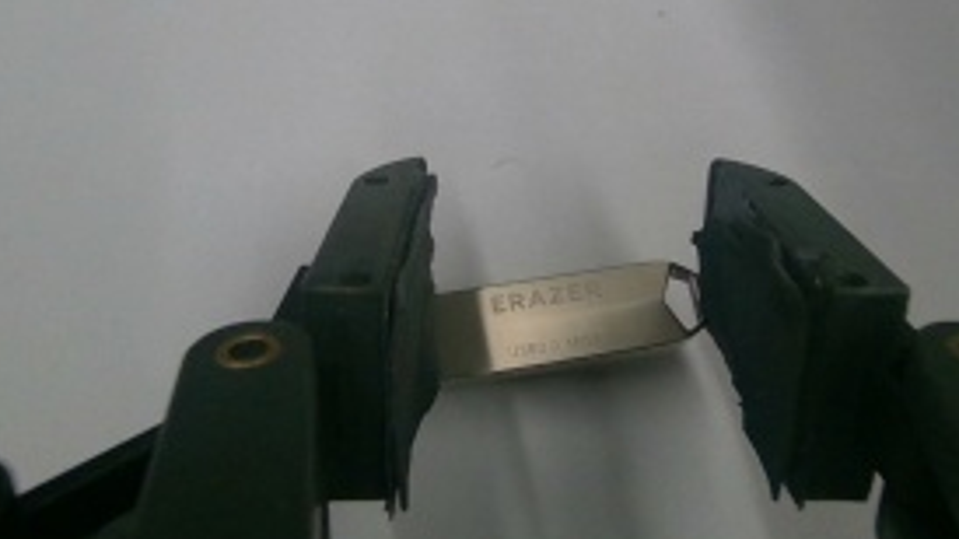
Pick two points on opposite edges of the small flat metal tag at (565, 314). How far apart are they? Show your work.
Actual span: about 1.0 cm
Opposite edges: (560, 278), (572, 361)
Apparent span = sqrt((572 - 560)^2 + (361 - 278)^2) = 84 px
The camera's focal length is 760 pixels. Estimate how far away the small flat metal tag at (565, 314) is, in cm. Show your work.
Distance from the camera = focal length * actual span / apparent span = 760 * 1.0 / 84 = 9.0 cm
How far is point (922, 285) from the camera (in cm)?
12.4
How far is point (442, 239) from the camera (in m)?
0.12
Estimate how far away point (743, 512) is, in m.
0.10
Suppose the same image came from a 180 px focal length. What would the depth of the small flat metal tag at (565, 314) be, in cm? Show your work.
Distance from the camera = focal length * actual span / apparent span = 180 * 1.0 / 84 = 2.1 cm
